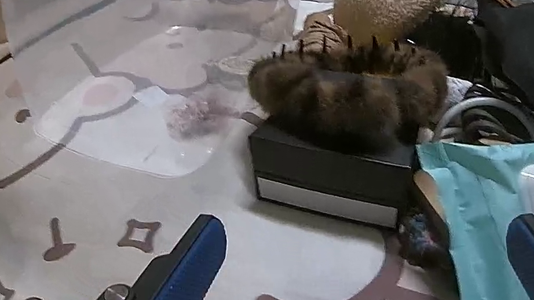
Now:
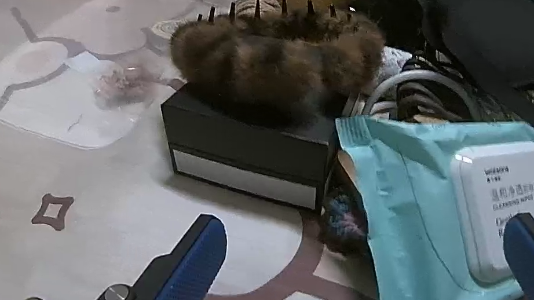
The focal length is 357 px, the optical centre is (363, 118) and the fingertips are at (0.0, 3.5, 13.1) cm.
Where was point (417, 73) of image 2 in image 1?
[480, 100]
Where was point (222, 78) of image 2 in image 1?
[306, 111]
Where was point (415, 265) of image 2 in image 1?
[490, 272]
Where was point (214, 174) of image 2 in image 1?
[298, 199]
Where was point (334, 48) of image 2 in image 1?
[409, 81]
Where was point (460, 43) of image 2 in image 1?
[516, 70]
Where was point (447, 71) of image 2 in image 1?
[505, 96]
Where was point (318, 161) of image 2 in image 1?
[399, 184]
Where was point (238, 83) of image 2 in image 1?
[323, 115]
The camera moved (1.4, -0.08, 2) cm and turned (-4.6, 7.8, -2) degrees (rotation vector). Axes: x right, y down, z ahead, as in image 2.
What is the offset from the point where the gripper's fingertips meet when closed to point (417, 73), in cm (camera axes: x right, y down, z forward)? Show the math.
Match in image 1: (480, 100)
Lens distortion: too large to triangulate
Depth ≈ 22.9 cm
Right of the camera = (x - centre x) * depth / focal length = (417 - 363) * 22.9 / 357 = 3.5 cm
Down from the camera = (y - centre y) * depth / focal length = (73 - 118) * 22.9 / 357 = -2.9 cm
Offset = (right, down, depth) - fingertips = (3.5, -2.9, 22.9) - (0.0, 3.5, 13.1) = (3.5, -6.4, 9.8) cm
Would closing now pinch that exact spot? no
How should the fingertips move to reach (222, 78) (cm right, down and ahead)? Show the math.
Match in image 1: (306, 111)
Lens distortion: too large to triangulate
Depth ≈ 16.9 cm
Right of the camera ≈ -7.1 cm
Down from the camera ≈ -2.0 cm
Offset = (right, down, depth) - fingertips = (-7.1, -2.0, 16.9) - (0.0, 3.5, 13.1) = (-7.1, -5.5, 3.8) cm
Would closing now pinch that exact spot? no
